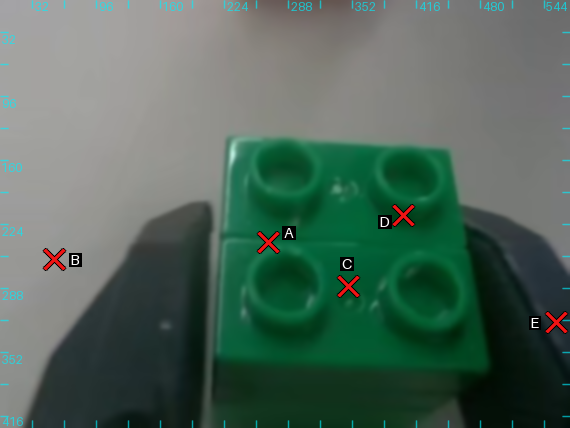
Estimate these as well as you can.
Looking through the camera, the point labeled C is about 3 inches away.
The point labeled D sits 3 inches from the camera.
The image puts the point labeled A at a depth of 3 inches.
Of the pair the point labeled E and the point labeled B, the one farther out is the point labeled B.
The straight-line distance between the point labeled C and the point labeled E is 1 inch.
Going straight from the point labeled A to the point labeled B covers 2 inches.
